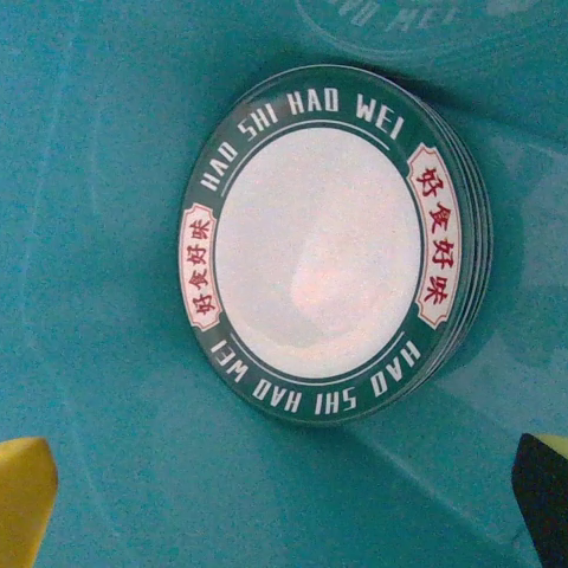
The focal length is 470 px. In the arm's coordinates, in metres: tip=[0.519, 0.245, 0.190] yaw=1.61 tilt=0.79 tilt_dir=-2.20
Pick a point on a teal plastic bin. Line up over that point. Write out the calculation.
Teal plastic bin: pixel (46, 236)
Spot straight below the gripper: (500, 356)
Offset right in the image ~ -0.198 m
Offset up in the image ~ 0.063 m
Image right, in the arm's axes = (cos(yaw), sin(yaw)) = (cos(1.61), sin(1.61)) = (-0.039, 0.999)
Image up, in the arm's axes = (-sin(yaw), cos(yaw)) = (-0.999, -0.039)
Move = offset right * image right + offset up * image up = -0.198 * (-0.039, 0.999) + 0.063 * (-0.999, -0.039) = (-0.055, -0.200) m
Goal = tip + move = (0.519, 0.245) + (-0.055, -0.200) = (0.464, 0.045) m
Distance to move = sqrt((-0.055)**2 + (-0.200)**2) = 0.207 m
Lined up already (within 0.02 m)? 0.207 >= 0.02, so no
